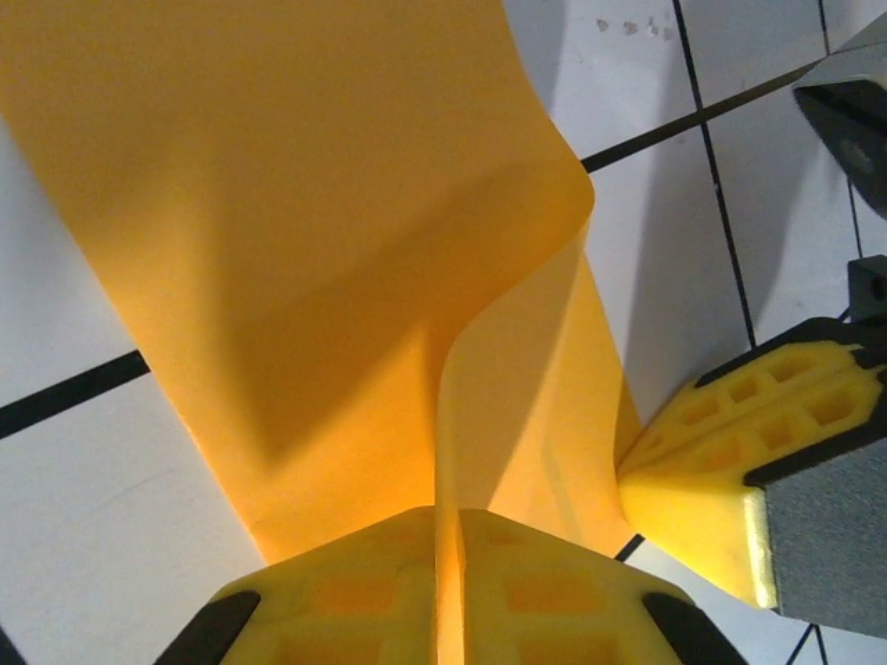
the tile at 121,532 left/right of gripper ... Left.
